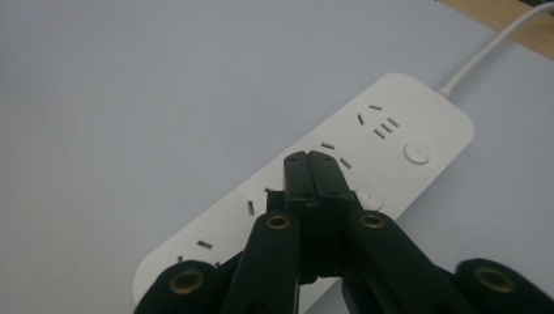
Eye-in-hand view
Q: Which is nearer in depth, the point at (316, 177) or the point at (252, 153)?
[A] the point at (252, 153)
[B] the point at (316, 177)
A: [B] the point at (316, 177)
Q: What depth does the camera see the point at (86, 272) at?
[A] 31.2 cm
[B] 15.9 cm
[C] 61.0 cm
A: [B] 15.9 cm
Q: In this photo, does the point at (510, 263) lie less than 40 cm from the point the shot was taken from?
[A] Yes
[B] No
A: [A] Yes
